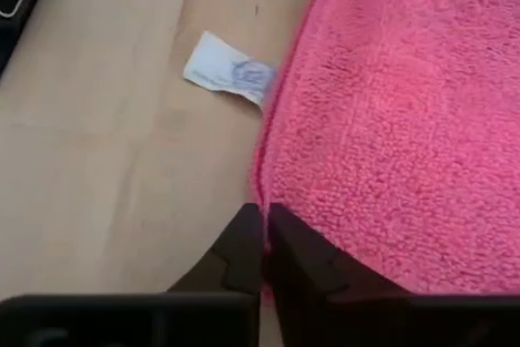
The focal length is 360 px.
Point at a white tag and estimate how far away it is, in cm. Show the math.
Pixel: (221, 70)
Endpoints: (192, 53), (267, 91)
Size in the image = sqrt((267 - 192)^2 + (91 - 53)^2) = 84 px
Physical size ≈ 3.1 cm
Distance = focal length * physical size / size in the image = 360 * 3.1 / 84 = 13.3 cm
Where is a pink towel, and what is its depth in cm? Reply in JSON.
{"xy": [422, 154], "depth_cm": 12.0}
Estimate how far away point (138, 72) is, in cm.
12.6
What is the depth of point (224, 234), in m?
0.083
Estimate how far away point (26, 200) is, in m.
0.104
